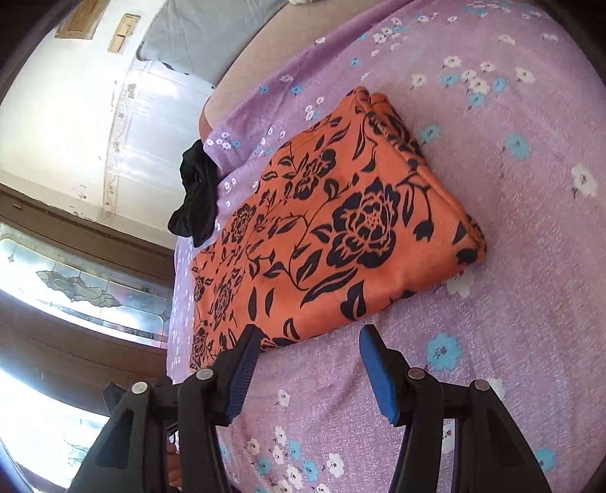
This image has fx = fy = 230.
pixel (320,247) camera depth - 18.9 cm
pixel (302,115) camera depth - 38.3 cm
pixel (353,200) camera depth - 17.8 cm
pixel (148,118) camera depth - 63.9 cm
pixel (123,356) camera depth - 83.6 cm
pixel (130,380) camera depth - 80.7 cm
